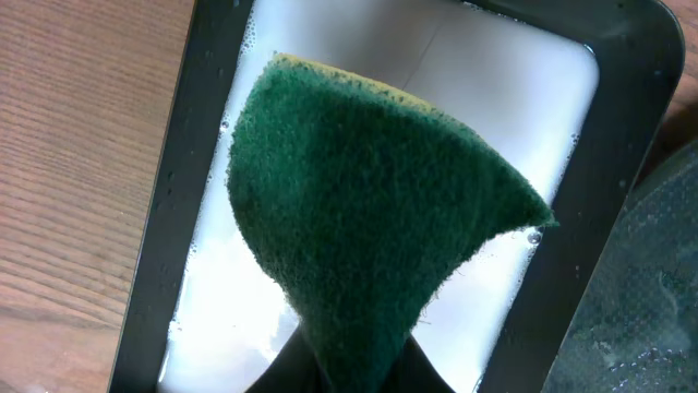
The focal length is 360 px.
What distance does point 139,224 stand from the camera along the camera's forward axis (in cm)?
18.9

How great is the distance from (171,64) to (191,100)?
46 millimetres

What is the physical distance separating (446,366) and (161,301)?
0.507 feet

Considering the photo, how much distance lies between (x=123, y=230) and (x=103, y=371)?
0.284ft

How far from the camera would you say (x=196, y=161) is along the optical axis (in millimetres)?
164

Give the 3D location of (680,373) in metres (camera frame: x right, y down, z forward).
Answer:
(0.185, 0.100, 0.198)

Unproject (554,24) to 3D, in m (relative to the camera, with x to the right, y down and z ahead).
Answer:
(0.094, -0.079, 0.162)

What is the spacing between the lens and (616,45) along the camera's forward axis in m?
0.155

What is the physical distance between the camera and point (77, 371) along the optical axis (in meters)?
0.203

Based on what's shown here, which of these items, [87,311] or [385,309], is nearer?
[385,309]

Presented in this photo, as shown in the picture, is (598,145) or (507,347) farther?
(507,347)

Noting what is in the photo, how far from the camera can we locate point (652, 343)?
0.195m

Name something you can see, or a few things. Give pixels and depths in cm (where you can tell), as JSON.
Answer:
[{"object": "green sponge", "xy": [371, 197]}, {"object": "wet rectangular tray", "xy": [165, 219], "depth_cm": 15.5}]

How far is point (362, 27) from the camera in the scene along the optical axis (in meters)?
0.168

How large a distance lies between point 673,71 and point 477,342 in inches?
5.98

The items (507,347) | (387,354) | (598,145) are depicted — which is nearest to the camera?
(387,354)

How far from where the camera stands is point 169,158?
0.473 ft

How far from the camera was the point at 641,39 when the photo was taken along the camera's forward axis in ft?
0.476
